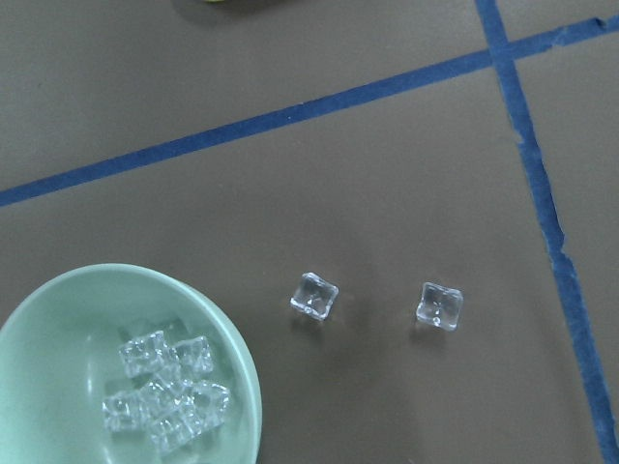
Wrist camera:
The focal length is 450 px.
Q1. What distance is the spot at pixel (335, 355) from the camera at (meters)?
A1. Somewhere near 0.233 metres.

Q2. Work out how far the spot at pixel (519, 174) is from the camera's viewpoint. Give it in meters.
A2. It's about 0.222 metres away.

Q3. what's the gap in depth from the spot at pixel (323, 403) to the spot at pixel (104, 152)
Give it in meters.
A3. About 0.038 metres.

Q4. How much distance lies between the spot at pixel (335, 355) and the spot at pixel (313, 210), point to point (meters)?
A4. Just about 0.077 metres.

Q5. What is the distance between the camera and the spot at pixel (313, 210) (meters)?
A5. Somewhere near 0.241 metres.

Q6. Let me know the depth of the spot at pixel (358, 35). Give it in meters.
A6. 0.244 metres from the camera.

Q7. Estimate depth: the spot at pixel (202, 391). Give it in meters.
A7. It's 0.237 metres away.

